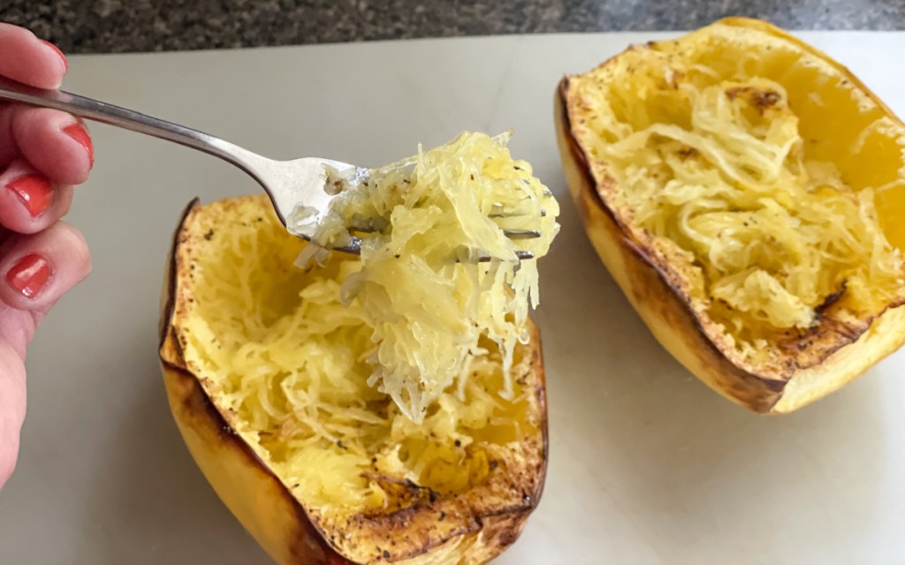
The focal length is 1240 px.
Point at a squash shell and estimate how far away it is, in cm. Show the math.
Pixel: (281, 504)
Edge pixels: (162, 369), (498, 553)
Size in the image = sqrt((498 - 162)^2 + (553 - 369)^2) = 383 px
Actual size: about 12.7 cm
Depth = focal length * actual size / size in the image = 1240 * 12.7 / 383 = 41.1 cm
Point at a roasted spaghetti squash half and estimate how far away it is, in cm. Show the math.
Pixel: (348, 390)
Edge pixels: (345, 561), (381, 174)
Size in the image = sqrt((381 - 345)^2 + (561 - 174)^2) = 389 px
Actual size: about 13.3 cm
Depth = focal length * actual size / size in the image = 1240 * 13.3 / 389 = 42.4 cm
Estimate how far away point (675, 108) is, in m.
0.515
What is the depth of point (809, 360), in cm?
44.6
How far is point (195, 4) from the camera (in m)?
0.560
